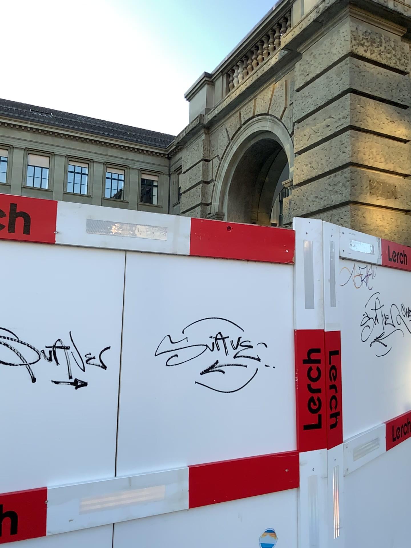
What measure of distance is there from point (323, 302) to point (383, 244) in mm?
633

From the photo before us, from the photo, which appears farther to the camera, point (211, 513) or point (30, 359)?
point (211, 513)

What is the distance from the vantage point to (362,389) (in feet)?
8.04

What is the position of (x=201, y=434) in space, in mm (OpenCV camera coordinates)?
(-13, 651, 1783)

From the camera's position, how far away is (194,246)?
1.76m

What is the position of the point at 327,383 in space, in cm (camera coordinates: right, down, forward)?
(57, 54, 212)

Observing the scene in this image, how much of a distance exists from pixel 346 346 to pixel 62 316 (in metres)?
1.40

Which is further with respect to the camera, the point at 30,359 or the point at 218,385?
the point at 218,385

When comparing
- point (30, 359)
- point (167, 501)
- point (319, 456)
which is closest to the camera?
point (30, 359)

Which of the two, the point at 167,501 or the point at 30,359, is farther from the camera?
the point at 167,501

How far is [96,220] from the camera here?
161 centimetres

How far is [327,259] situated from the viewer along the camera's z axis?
2162 millimetres

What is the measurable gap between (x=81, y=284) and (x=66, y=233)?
0.61 ft

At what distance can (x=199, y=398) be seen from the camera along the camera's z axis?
1.78 m

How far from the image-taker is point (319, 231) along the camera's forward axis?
2135 millimetres

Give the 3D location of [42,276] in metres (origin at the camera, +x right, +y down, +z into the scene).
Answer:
(-0.55, 0.03, 1.54)

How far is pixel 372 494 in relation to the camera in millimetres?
2354

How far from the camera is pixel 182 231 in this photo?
175 centimetres

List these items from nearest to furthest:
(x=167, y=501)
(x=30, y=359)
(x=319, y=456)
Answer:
(x=30, y=359) < (x=167, y=501) < (x=319, y=456)

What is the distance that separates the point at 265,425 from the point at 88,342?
2.61 ft

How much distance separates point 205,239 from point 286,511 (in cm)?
115

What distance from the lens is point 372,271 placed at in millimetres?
2514

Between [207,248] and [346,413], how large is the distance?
3.76ft
